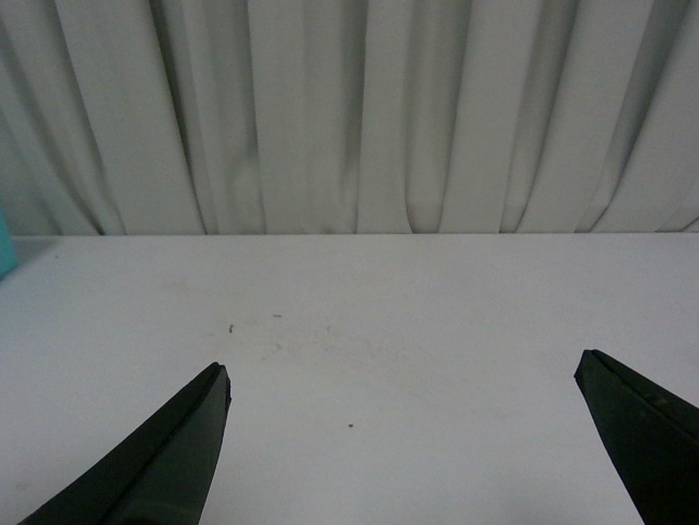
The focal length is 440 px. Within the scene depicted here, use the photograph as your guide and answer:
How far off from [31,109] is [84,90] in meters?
0.085

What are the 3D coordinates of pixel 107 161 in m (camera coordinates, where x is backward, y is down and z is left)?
(-0.587, -0.145, 0.330)

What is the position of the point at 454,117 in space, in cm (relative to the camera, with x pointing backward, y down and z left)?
(-57.5, -19.9, -13.9)

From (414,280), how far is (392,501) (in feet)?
1.053

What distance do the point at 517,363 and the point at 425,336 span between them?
103 mm

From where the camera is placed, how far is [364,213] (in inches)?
25.11

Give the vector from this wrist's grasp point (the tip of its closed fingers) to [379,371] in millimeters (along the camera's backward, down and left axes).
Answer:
(-358, 86, -23)

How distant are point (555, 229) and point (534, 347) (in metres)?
0.247

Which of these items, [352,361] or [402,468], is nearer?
[402,468]

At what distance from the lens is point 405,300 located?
0.567 meters

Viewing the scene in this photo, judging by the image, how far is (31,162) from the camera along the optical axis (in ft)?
1.918

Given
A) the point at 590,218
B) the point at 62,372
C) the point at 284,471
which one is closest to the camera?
the point at 284,471

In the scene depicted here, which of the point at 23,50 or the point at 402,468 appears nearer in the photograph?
the point at 402,468

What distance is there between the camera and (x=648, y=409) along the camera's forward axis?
0.252 feet

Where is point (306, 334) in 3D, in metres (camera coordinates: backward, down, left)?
(-0.509, 0.077, 0.051)

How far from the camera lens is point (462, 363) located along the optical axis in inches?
18.39

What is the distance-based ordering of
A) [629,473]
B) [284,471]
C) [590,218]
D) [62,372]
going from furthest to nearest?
[590,218]
[62,372]
[284,471]
[629,473]

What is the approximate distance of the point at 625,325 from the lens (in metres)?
0.519

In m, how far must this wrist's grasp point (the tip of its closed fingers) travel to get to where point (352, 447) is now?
0.310

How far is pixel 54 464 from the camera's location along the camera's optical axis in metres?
0.368

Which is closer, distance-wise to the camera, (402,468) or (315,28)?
(402,468)

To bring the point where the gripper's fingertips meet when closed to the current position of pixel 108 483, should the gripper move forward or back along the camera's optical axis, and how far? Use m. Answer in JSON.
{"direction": "back", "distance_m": 0.032}

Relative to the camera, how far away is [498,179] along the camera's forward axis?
0.610m

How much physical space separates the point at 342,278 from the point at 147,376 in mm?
275

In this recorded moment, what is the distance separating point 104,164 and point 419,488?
0.563 meters

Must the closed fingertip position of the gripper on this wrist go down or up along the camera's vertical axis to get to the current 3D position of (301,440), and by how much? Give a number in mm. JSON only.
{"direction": "down", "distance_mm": 131}

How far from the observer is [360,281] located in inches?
23.90
